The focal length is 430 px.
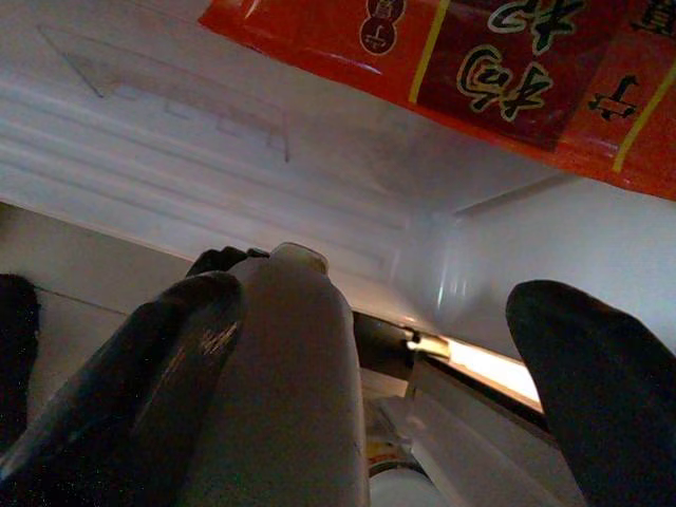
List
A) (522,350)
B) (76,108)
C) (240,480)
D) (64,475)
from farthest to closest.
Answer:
1. (76,108)
2. (522,350)
3. (240,480)
4. (64,475)

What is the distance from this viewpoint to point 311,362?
11.0cm

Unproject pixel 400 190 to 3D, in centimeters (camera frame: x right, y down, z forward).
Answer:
(5.4, -5.1, 37.2)

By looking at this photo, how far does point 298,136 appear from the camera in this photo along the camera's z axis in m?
0.360

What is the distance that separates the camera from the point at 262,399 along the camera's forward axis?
9.2 cm

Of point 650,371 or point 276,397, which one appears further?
point 276,397

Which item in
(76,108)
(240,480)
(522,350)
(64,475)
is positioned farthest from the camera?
(76,108)

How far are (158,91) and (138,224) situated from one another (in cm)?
11.6

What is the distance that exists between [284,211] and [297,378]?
0.279 meters

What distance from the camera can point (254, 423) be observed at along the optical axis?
86 millimetres

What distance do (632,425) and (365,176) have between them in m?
0.320

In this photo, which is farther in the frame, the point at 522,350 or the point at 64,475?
the point at 522,350

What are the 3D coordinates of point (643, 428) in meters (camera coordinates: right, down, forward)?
(0.044, 0.026, 0.061)

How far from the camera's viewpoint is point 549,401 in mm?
86

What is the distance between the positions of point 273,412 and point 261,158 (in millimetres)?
300

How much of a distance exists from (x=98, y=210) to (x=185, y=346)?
0.365 m

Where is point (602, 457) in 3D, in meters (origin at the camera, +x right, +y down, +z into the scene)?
(0.043, 0.034, 0.070)

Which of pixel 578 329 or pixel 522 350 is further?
pixel 522 350

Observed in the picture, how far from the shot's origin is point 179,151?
36.0 centimetres

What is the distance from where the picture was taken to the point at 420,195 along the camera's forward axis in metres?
0.374

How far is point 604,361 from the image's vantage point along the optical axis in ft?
0.225

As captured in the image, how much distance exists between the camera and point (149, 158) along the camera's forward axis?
359 mm
